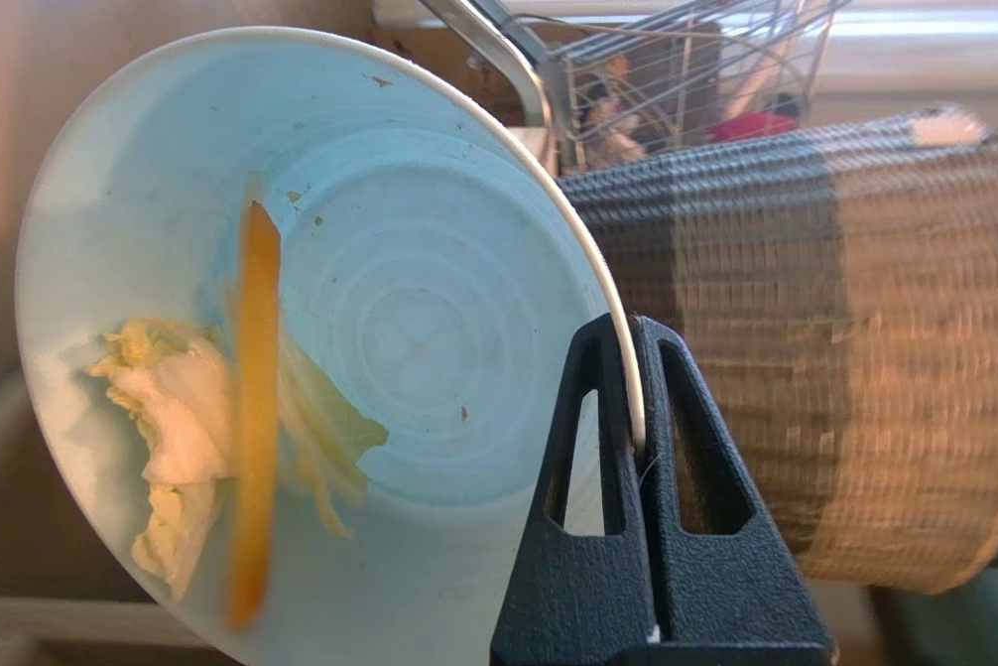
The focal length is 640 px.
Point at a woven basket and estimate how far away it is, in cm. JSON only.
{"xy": [831, 336], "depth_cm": 47.1}
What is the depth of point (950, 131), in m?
0.486
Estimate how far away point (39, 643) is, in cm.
28.4
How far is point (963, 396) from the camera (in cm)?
45.5
